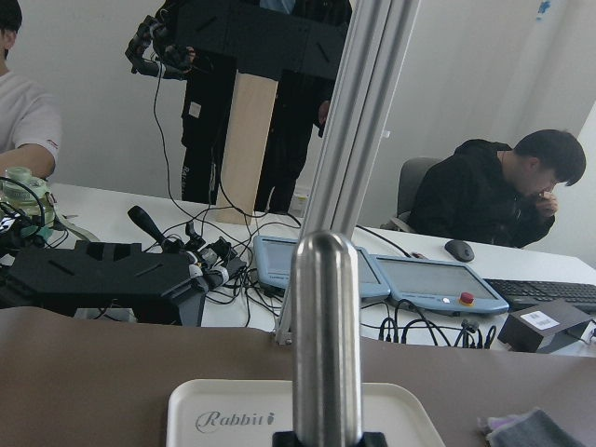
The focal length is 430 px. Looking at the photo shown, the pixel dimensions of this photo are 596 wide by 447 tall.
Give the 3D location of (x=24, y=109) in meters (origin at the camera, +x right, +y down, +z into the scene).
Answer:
(-0.791, -0.337, 1.246)

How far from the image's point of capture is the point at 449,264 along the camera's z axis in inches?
46.26

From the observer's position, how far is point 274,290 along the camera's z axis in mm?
915

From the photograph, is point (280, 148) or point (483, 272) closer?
point (483, 272)

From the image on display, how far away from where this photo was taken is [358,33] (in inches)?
18.15

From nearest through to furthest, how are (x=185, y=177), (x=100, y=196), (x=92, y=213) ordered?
(x=92, y=213) < (x=100, y=196) < (x=185, y=177)

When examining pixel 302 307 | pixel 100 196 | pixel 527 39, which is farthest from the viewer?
pixel 527 39

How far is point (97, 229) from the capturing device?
3.242 ft

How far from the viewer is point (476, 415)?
56.5 centimetres

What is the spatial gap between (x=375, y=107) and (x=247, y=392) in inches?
14.27

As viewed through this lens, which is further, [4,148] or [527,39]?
[527,39]

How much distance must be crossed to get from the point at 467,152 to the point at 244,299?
1189mm

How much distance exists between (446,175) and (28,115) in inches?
55.72

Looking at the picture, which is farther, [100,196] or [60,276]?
[100,196]

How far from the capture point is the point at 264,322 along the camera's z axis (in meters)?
0.818

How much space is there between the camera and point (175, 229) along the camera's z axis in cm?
106.0

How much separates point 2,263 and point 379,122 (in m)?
0.668

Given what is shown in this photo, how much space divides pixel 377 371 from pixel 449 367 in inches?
4.87

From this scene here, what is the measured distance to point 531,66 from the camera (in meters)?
2.162

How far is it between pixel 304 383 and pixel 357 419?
1.9 cm

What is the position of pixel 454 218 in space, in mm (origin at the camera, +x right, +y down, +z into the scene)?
(591, -29, 1638)

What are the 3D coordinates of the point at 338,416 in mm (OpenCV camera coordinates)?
(11, 54, 123)

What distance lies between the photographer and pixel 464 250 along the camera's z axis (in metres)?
1.318
